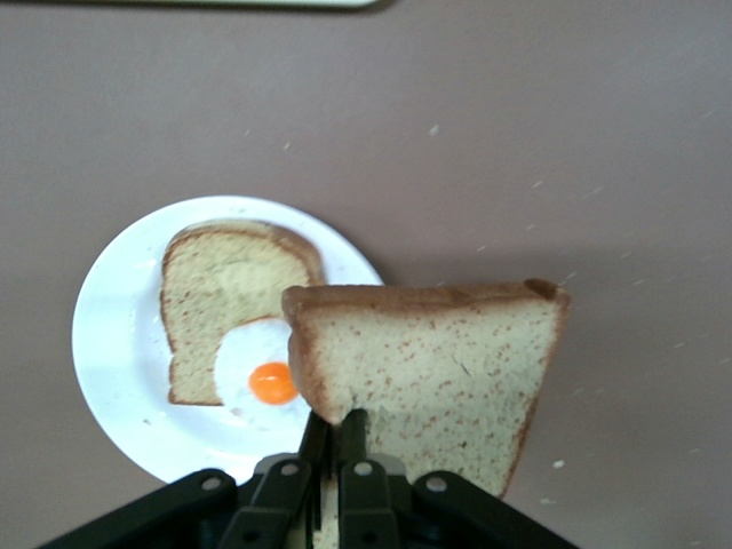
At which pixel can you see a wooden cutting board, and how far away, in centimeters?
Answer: I don't see a wooden cutting board.
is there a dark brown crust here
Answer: yes
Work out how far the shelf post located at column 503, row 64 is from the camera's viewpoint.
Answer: I can't spot any shelf post.
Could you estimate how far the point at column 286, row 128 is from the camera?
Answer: Maybe 29.8 centimeters.
